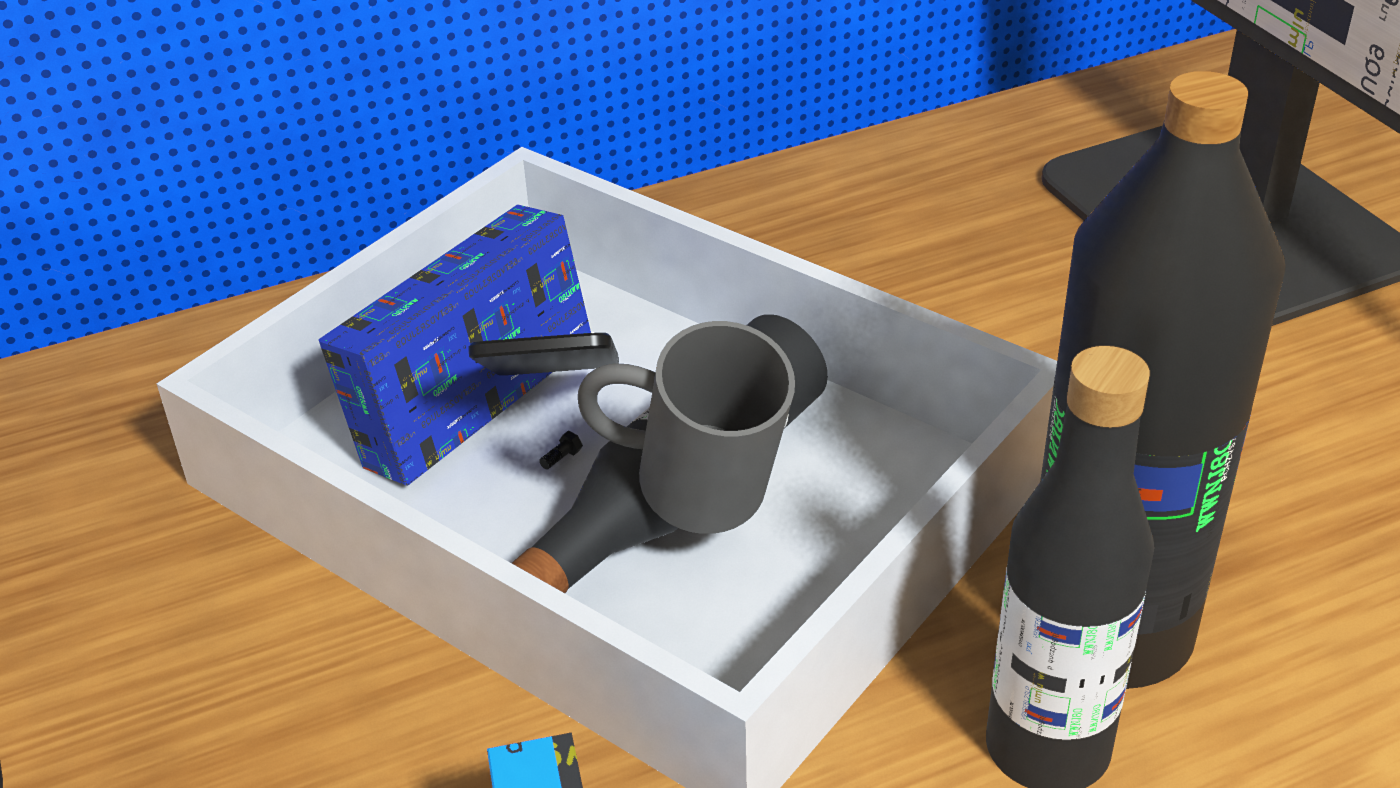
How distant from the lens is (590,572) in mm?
892

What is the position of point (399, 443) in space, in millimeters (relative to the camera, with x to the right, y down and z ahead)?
(-168, 28, 926)

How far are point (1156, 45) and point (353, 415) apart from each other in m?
0.861

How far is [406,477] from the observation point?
0.937 m

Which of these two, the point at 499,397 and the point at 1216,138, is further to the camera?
the point at 499,397

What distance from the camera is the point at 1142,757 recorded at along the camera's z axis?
791mm

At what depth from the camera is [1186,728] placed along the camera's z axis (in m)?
0.804

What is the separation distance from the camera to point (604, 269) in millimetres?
1088

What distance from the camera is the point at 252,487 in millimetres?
907

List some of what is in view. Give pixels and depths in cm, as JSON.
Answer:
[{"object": "phone", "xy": [545, 353], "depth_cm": 83.8}, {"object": "box", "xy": [428, 334], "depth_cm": 92.4}]

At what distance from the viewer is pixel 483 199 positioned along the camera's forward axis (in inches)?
41.80

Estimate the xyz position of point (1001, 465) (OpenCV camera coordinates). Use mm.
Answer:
(158, 37, 868)

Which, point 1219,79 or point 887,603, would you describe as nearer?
point 1219,79

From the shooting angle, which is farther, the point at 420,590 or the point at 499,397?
the point at 499,397

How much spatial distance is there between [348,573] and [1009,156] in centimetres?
58.5

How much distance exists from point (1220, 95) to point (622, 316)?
0.489 metres

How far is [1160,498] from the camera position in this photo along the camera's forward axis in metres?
0.740

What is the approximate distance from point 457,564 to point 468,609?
3.1cm
